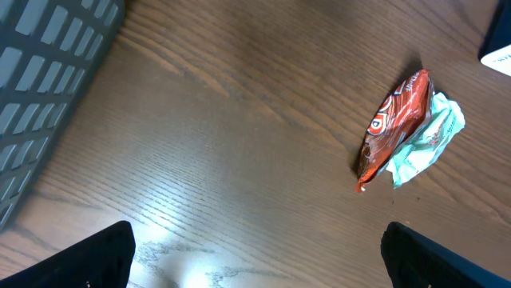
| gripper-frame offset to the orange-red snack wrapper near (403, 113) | right 6.9 inches, down 1.2 inches and forward 8.9 inches |
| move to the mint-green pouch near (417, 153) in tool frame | right 7.4 inches, down 2.7 inches and forward 7.7 inches |
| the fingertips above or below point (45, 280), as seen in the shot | above |
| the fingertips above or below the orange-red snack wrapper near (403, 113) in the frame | below |
